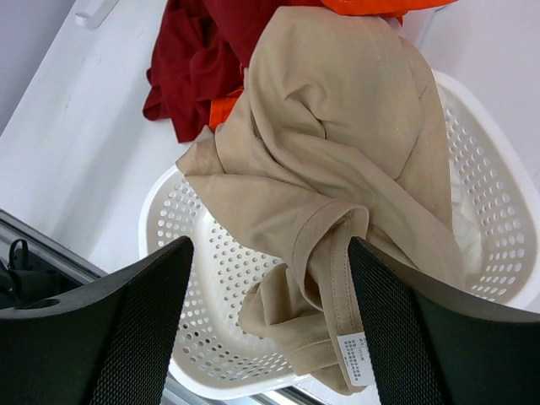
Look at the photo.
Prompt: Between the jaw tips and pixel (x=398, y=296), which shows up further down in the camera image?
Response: pixel (x=398, y=296)

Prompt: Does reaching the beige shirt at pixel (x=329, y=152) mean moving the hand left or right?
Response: right

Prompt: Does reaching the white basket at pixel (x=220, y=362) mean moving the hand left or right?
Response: left

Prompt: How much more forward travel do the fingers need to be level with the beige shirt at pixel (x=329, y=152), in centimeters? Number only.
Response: 10.5

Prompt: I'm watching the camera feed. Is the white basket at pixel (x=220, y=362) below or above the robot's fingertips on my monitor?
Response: below

